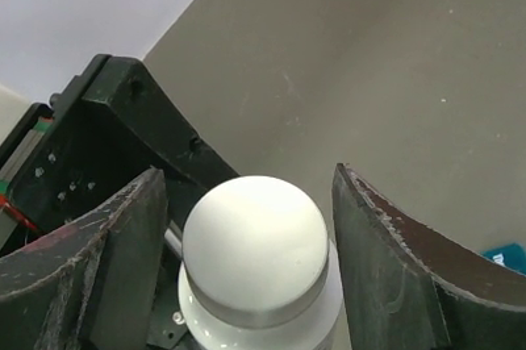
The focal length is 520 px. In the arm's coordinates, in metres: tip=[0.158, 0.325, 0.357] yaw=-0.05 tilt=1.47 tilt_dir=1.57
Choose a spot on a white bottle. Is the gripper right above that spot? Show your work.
White bottle: pixel (258, 278)
Where the gripper would land: (250, 178)
Offset right in the picture ~ 0.002 m
Offset up in the picture ~ -0.029 m
Picture right, in the arm's axes = (cos(yaw), sin(yaw)) = (cos(-0.05), sin(-0.05)) = (0.999, -0.050)
Picture up, in the arm's axes = (-sin(yaw), cos(yaw)) = (0.050, 0.999)
Move = offset right * picture right + offset up * picture up = 0.002 * (0.999, -0.050) + (-0.029) * (0.050, 0.999) = (0.001, -0.029) m
New position = tip + move = (0.158, 0.325) + (0.001, -0.029) = (0.159, 0.296) m
Length of the move = sqrt(0.001**2 + (-0.029)**2) = 0.029 m
Lined up (within 0.02 m)? 0.029 >= 0.02, so no
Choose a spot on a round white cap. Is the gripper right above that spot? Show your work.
Round white cap: pixel (255, 245)
Where the gripper would land: (250, 178)
Offset right in the picture ~ 0.002 m
Offset up in the picture ~ -0.021 m
Picture right, in the arm's axes = (cos(yaw), sin(yaw)) = (cos(-0.05), sin(-0.05)) = (0.999, -0.050)
Picture up, in the arm's axes = (-sin(yaw), cos(yaw)) = (0.050, 0.999)
Move = offset right * picture right + offset up * picture up = 0.002 * (0.999, -0.050) + (-0.021) * (0.050, 0.999) = (0.001, -0.021) m
New position = tip + move = (0.158, 0.325) + (0.001, -0.021) = (0.159, 0.304) m
Length of the move = sqrt(0.001**2 + (-0.021)**2) = 0.021 m
Lined up (within 0.02 m)? 0.021 >= 0.02, so no
